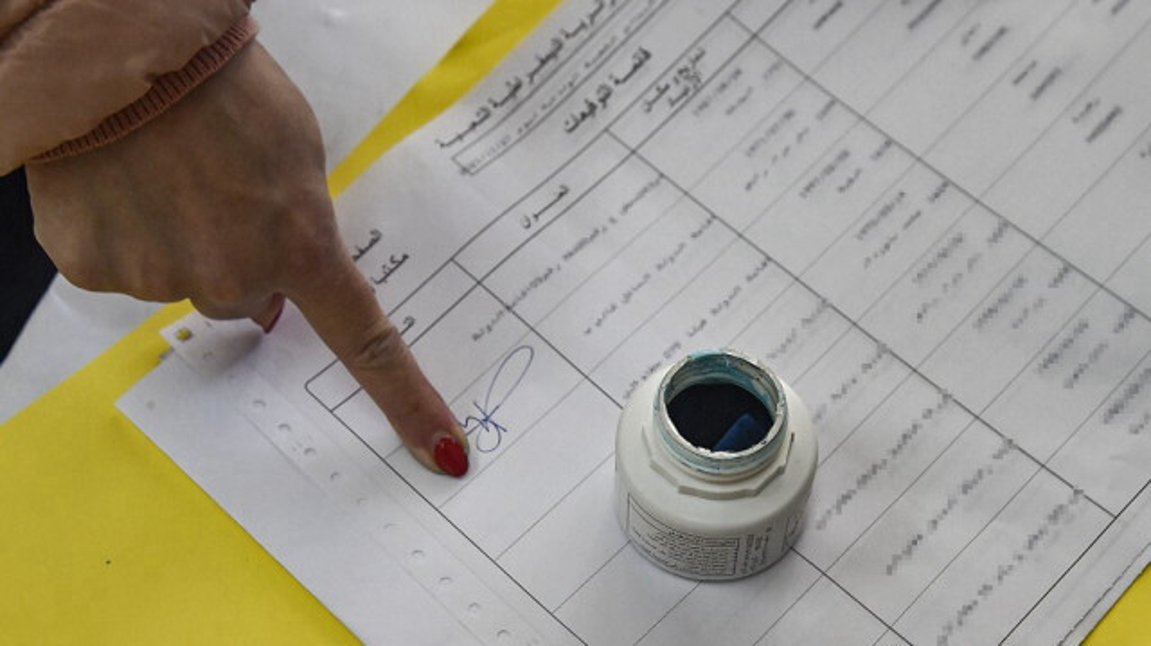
Looking at the ink bottle at (714, 466), how wide is it (mm)? A rough figure will do. Spell it out. -> fifty-six millimetres
How wide does the hand have to open to take the bottle ridged rim (mm)? A rough figure will do. Spell it out. -> thirty-seven millimetres
Distance from the ink bottle at (714, 466) to the ribbed sleeve cuff at (160, 92) (mm)? A rough figure will do. Spell it out. -> one hundred eighty-three millimetres
